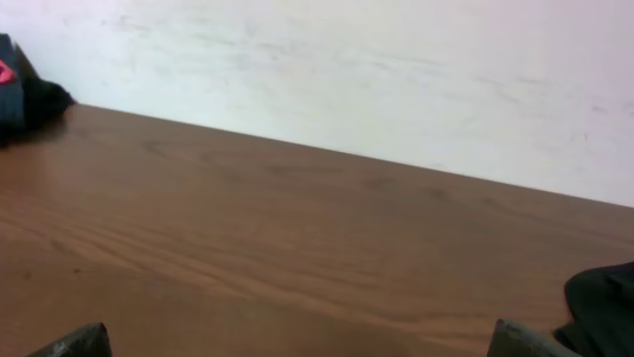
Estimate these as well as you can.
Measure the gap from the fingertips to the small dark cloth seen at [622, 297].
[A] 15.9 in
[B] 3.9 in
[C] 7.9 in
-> [A]
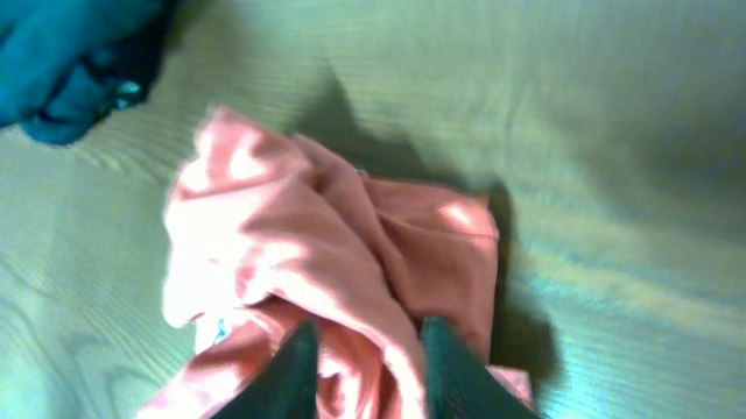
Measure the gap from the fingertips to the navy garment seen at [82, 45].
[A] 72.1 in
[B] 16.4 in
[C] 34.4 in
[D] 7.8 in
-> [B]
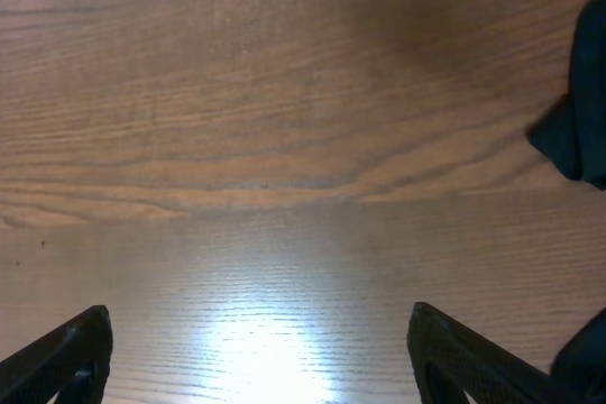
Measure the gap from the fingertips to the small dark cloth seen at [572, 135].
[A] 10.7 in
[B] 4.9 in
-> [A]
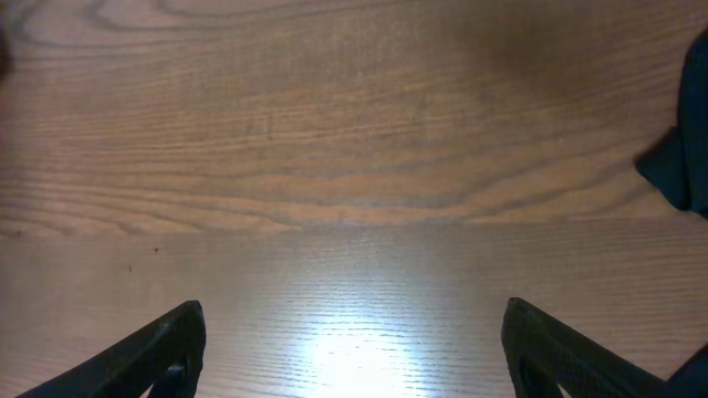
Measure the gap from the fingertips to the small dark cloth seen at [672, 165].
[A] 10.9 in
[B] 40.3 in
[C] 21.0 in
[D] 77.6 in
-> [A]
